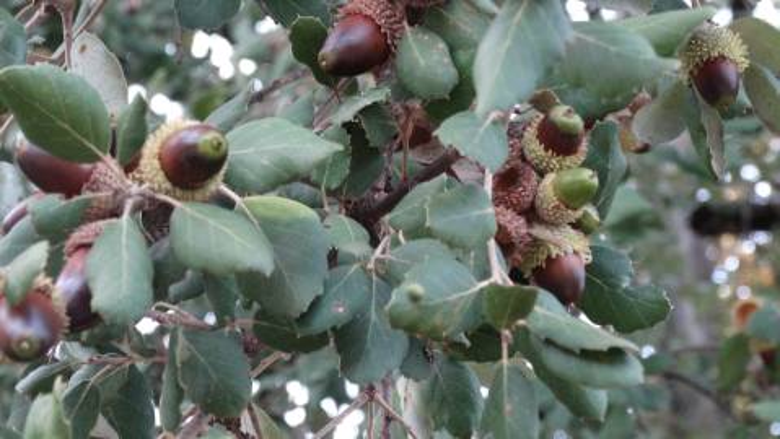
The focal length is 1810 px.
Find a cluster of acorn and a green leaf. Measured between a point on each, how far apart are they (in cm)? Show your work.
Cluster of acorn: pixel (547, 202), depth ≈ 50.0 cm
Green leaf: pixel (289, 257), depth ≈ 48.6 cm
Difference in the image plane ≈ 7.2 cm
Depth difference = 50.0 − 48.6 = 1.4 cm
Total distance = √(difference in the image plane² + depth difference²) = √(7.2² + 1.4²) = 7.3 cm
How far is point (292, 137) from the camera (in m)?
0.502
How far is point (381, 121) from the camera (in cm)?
53.6
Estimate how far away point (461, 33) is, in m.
0.519
